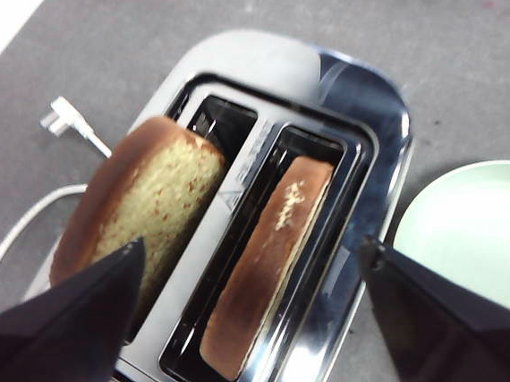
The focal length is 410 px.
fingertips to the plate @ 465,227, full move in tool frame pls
right 18.6cm, down 10.2cm, forward 20.1cm
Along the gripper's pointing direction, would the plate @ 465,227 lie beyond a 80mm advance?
yep
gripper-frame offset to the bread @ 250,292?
left 0.1cm, down 2.9cm, forward 1.6cm
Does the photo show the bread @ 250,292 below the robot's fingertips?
yep
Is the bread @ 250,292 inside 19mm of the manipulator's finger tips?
nope
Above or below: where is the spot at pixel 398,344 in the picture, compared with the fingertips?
below
